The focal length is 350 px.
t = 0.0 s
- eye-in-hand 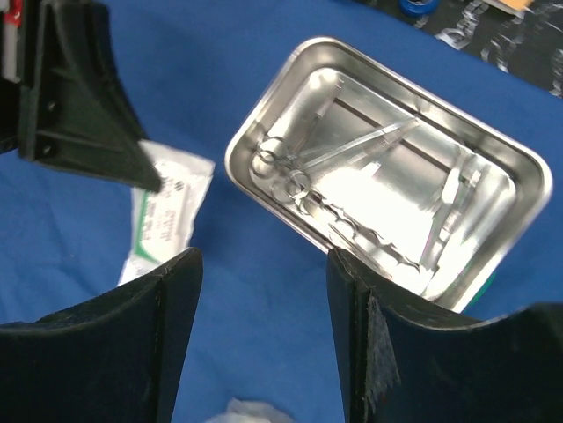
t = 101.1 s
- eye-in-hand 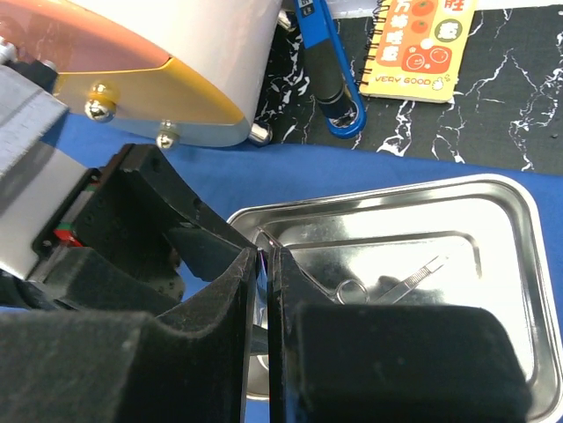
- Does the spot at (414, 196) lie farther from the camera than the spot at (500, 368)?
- Yes
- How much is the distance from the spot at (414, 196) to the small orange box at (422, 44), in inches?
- I get 5.4 inches.
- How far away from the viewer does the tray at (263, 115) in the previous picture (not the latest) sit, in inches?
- Around 13.1 inches.
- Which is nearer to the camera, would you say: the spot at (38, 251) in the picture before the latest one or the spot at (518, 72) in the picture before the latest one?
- The spot at (518, 72) in the picture before the latest one is closer to the camera.
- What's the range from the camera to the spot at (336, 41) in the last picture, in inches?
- Maybe 13.3 inches.
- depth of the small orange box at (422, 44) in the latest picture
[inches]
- Depth: 11.8 inches.
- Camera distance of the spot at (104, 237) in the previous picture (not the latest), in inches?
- Looks like 15.5 inches.
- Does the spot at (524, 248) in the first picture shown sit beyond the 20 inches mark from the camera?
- No
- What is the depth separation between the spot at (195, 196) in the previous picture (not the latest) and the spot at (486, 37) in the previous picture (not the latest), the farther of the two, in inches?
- 2.9 inches more distance.
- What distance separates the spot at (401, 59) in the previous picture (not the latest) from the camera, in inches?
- I'd estimate 13.0 inches.
